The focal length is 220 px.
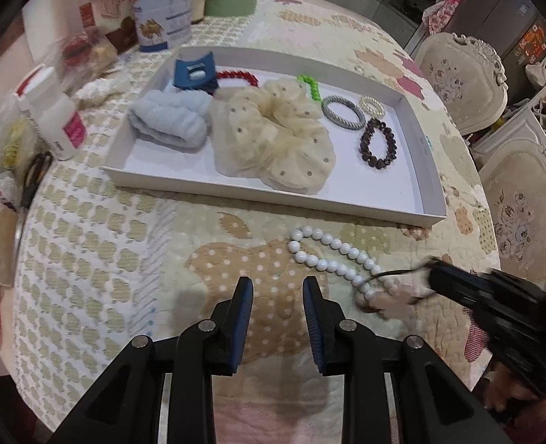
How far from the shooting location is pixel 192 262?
0.165 meters

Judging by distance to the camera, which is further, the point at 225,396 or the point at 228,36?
the point at 228,36

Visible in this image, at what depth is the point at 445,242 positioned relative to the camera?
0.217 m

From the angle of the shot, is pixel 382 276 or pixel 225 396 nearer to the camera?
pixel 225 396

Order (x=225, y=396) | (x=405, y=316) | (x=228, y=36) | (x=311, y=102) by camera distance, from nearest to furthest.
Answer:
1. (x=225, y=396)
2. (x=405, y=316)
3. (x=311, y=102)
4. (x=228, y=36)

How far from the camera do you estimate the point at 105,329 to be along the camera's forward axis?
13.0 centimetres

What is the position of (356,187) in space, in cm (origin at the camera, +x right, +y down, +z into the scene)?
(8.4, -3.5, 21.2)

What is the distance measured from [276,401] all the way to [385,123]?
12.81 inches

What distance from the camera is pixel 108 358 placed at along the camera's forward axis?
0.121m

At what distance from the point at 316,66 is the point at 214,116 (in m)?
0.180

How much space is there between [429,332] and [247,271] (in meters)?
0.203

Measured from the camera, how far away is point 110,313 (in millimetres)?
136

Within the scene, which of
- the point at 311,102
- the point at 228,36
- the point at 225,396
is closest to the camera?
the point at 225,396

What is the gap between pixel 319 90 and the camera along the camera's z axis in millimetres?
259

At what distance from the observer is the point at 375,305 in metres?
0.161

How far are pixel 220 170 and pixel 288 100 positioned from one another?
0.316 feet

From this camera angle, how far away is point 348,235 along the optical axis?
0.195m

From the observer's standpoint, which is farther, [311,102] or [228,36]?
[228,36]

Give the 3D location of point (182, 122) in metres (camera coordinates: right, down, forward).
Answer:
(-0.077, -0.085, 0.168)

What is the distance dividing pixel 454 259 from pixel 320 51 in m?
0.396

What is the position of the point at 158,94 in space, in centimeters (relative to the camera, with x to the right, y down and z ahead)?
(-11.2, -12.4, 17.2)

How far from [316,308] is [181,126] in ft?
0.563

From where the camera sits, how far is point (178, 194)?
0.593ft
